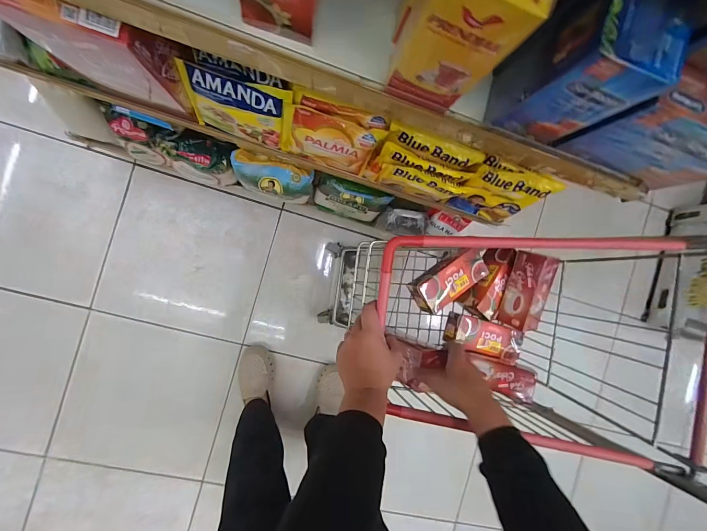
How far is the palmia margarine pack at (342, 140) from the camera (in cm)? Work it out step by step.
Edge pixels: (290, 113), (382, 140)
Actual size ≈ 14.3 cm
Apparent size = √((382 - 290)² + (140 - 113)²) = 96 px
Focal length ≈ 320 px
Distance from the camera = focal length × actual size / apparent size = 320 × 14.3 / 96 = 47.7 cm
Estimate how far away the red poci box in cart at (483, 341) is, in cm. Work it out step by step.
Edge pixels: (445, 326), (520, 348)
Actual size ≈ 15.4 cm
Apparent size = √((520 - 445)² + (348 - 326)²) = 78 px
Distance from the camera = focal length × actual size / apparent size = 320 × 15.4 / 78 = 63.2 cm
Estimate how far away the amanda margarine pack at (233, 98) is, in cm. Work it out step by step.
Edge pixels: (175, 64), (292, 97)
Actual size ≈ 17.5 cm
Apparent size = √((292 - 175)² + (97 - 64)²) = 122 px
Distance from the camera = focal length × actual size / apparent size = 320 × 17.5 / 122 = 45.9 cm
